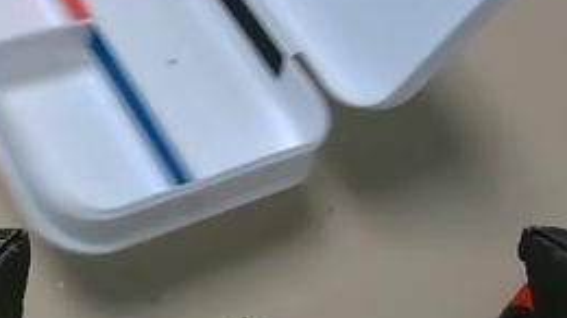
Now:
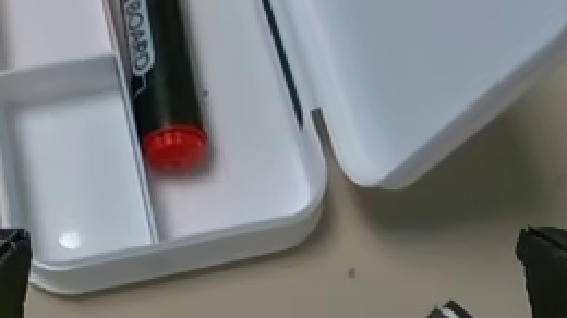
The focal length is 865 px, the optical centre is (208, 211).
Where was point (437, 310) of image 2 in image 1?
out of view
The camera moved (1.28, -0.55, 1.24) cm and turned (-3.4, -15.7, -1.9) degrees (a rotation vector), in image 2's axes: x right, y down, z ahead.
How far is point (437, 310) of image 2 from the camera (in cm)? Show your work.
Same point in image 1: out of view, so can't triangulate
Depth ≈ 21.2 cm
